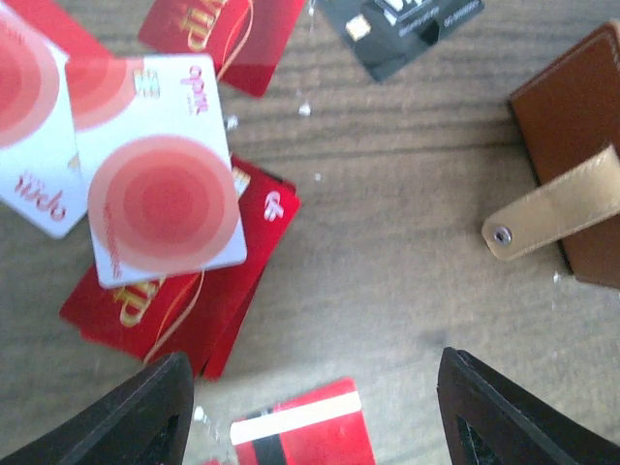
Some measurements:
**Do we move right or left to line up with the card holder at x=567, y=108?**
right

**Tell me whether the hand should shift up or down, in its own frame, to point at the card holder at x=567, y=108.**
up

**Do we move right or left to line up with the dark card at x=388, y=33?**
right

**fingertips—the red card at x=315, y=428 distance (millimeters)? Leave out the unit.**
77

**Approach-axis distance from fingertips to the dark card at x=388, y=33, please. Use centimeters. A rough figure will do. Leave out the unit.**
14

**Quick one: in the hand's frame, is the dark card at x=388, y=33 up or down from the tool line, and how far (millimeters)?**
84 up

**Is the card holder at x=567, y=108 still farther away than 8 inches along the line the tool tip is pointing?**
No

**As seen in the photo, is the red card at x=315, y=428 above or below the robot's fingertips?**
Below

